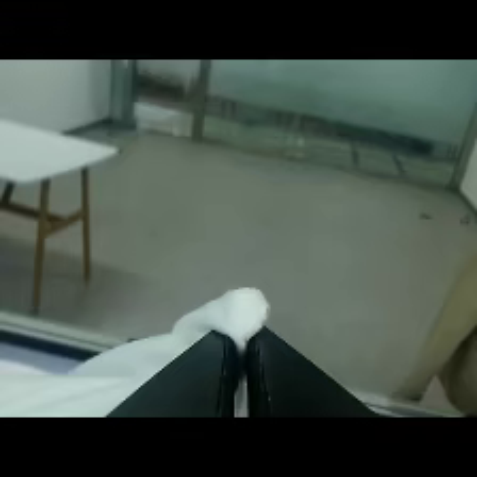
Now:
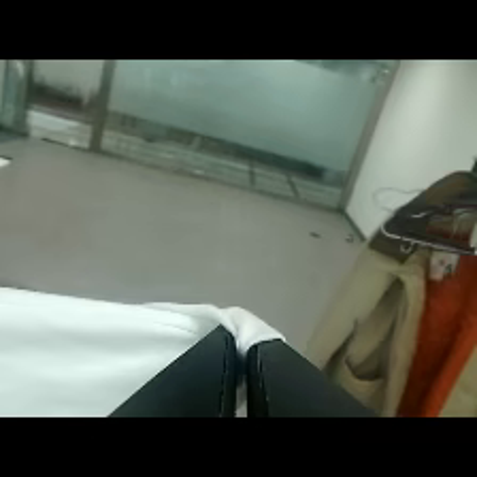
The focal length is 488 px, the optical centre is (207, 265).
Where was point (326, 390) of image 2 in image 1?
on the gripper
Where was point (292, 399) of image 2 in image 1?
on the gripper
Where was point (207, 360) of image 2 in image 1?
on the gripper
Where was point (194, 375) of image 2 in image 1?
on the gripper
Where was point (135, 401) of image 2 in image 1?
on the gripper
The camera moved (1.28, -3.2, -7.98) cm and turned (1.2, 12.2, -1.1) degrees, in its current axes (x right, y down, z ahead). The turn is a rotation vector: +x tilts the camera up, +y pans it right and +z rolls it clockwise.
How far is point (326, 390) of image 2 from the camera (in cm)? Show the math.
Same point in image 1: it moves with the camera, so can't triangulate
Depth ≈ 10.9 cm
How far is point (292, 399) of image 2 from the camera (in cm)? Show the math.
Same point in image 1: it moves with the camera, so can't triangulate
Depth ≈ 10.5 cm
